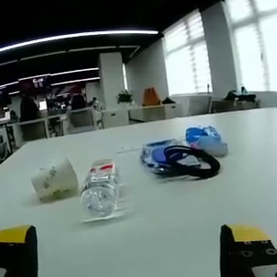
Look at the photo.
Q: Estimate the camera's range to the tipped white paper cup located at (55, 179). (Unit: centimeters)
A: 32.3 cm.
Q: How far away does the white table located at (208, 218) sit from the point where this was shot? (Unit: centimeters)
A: 23.7 cm.
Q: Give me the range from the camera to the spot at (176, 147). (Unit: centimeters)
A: 46.3 cm.
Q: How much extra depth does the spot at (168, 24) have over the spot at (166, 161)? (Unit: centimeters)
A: 418.9 cm.
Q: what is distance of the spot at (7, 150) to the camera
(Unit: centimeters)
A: 266.1 cm.
